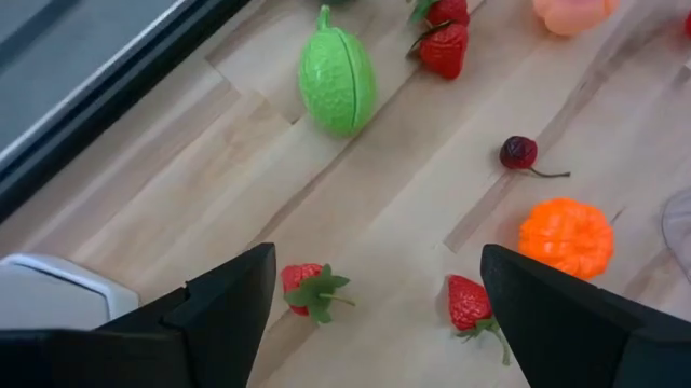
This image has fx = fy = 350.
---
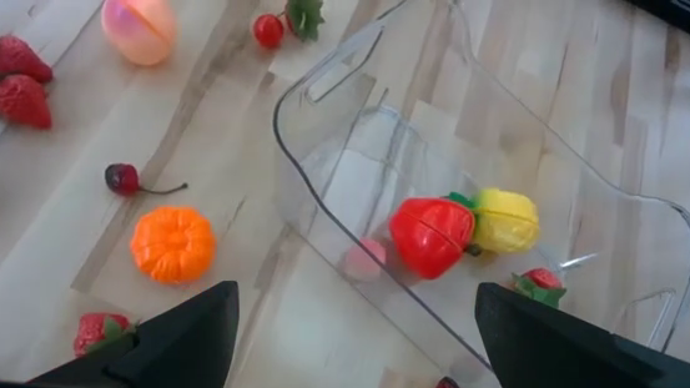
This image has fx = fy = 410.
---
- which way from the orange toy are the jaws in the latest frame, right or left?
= right
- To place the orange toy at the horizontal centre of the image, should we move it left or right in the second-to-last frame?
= left
